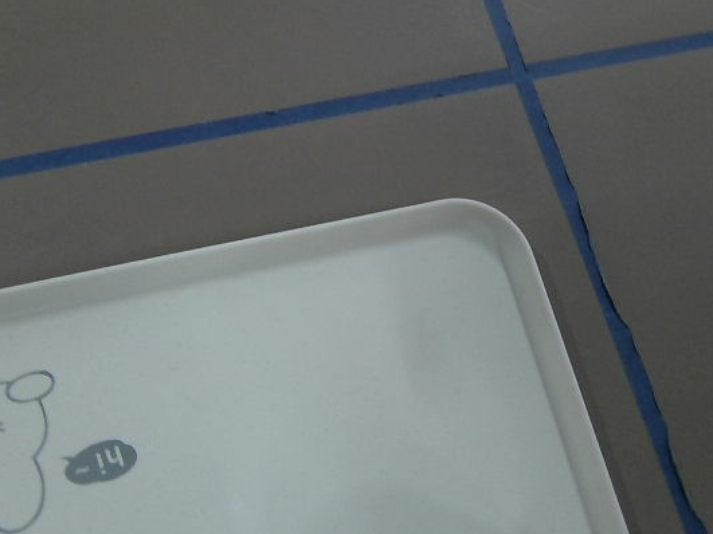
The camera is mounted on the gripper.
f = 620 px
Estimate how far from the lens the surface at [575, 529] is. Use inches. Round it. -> 10 in
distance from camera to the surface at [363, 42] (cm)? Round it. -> 33 cm
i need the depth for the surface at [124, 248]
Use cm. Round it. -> 29 cm
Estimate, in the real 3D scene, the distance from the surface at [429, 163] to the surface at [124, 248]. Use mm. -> 152 mm
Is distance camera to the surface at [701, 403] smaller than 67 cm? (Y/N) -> Y
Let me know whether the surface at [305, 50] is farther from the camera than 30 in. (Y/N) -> N
